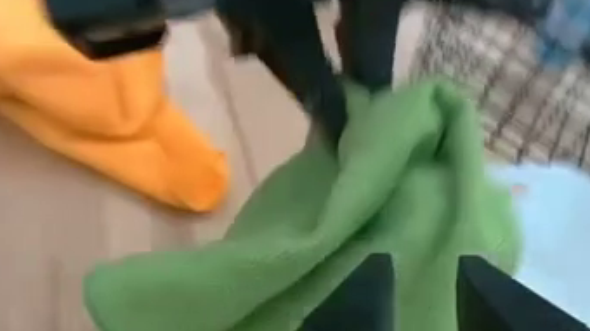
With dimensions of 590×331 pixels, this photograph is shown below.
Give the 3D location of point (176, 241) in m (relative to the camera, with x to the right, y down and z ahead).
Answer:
(-0.066, 0.043, 0.329)

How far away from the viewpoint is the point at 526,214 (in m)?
0.363

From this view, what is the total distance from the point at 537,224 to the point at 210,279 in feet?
0.889

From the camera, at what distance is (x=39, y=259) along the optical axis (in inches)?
11.83

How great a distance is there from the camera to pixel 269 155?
401 mm

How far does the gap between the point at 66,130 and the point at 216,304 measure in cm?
21.1

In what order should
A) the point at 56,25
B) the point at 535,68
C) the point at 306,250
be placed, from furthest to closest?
1. the point at 535,68
2. the point at 56,25
3. the point at 306,250

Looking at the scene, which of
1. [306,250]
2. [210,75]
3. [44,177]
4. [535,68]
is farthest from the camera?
[535,68]

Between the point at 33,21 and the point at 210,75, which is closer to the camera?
the point at 33,21

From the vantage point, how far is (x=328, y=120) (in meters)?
0.200

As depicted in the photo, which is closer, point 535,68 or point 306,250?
point 306,250

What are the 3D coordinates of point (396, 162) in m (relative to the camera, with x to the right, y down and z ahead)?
(0.032, -0.001, 0.174)

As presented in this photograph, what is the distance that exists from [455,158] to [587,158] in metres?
0.413

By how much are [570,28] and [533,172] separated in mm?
356

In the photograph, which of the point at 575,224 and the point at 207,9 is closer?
the point at 207,9

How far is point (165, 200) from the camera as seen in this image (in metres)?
0.341

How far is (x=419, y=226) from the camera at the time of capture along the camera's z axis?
168 mm

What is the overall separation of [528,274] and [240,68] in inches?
10.72

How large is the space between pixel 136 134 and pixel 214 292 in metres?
0.199

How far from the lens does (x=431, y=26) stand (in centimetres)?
61.6

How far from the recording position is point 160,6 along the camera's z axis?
206 mm

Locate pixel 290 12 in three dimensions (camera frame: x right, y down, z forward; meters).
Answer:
(-0.001, -0.053, 0.200)

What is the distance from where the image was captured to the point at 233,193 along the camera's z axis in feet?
1.201
